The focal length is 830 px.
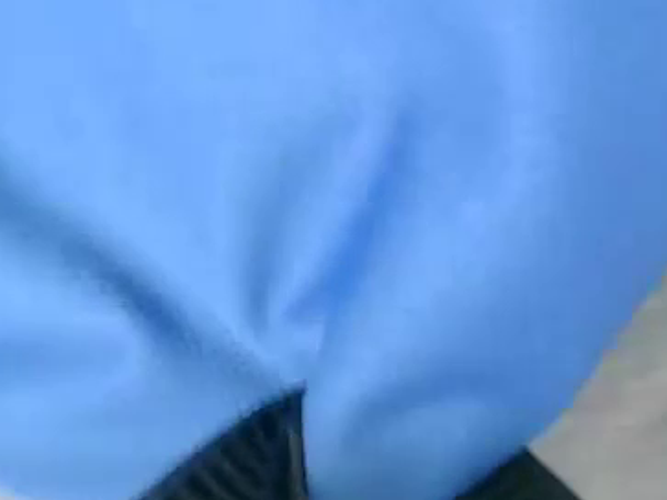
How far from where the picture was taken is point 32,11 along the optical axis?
5.14 inches

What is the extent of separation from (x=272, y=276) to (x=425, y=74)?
4.1 cm

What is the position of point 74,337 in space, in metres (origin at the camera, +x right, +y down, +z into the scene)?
(-0.044, 0.015, 0.147)

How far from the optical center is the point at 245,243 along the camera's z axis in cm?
13.3

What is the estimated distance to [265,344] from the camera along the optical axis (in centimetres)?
13.9

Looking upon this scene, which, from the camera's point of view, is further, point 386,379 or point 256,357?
point 256,357

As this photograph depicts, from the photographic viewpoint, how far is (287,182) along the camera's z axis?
12.8 centimetres

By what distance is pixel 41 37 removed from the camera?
13.2cm

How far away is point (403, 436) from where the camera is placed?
117 mm

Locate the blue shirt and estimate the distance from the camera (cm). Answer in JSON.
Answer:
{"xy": [361, 96], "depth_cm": 11.9}

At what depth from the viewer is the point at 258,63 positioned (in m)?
0.123

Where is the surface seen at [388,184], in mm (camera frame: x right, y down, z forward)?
(8, -10, 121)

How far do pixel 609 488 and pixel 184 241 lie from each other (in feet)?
0.305

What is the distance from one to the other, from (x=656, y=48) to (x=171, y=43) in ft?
0.226

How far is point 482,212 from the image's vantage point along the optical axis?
0.362 feet

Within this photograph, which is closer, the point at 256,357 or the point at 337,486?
the point at 337,486

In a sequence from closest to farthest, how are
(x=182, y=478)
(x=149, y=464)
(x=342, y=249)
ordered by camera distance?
(x=182, y=478)
(x=342, y=249)
(x=149, y=464)

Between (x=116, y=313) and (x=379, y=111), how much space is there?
0.191ft
